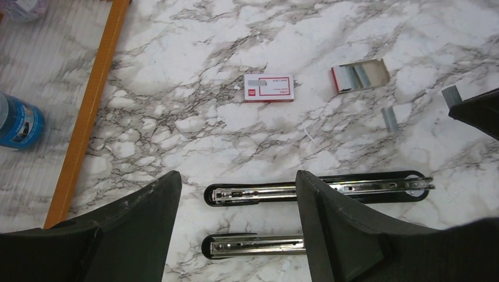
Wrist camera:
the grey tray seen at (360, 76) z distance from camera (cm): 36.6
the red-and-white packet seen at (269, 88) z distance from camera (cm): 35.2
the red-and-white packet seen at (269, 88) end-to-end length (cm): 6.7
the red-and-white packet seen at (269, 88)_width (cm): 4.0
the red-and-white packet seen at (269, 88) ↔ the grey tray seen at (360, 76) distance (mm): 135
